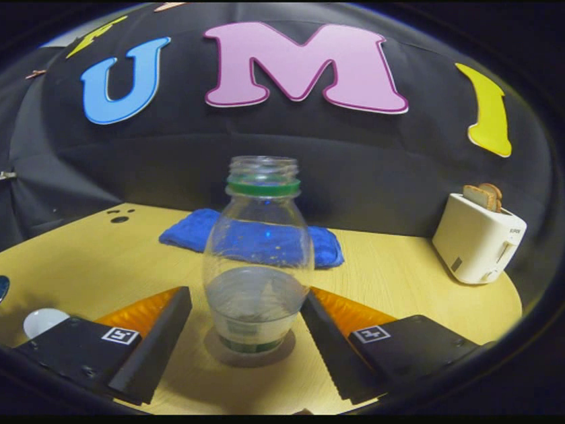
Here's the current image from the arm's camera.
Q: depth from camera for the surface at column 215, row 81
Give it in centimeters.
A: 39.3 cm.
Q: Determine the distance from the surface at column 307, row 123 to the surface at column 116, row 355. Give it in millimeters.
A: 476 mm.
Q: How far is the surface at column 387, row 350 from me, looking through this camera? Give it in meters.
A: 0.062 m.
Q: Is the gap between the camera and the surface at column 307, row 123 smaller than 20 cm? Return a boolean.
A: False
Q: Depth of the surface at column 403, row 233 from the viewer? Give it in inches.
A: 19.8 in.
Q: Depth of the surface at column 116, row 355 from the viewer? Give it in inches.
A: 1.7 in.
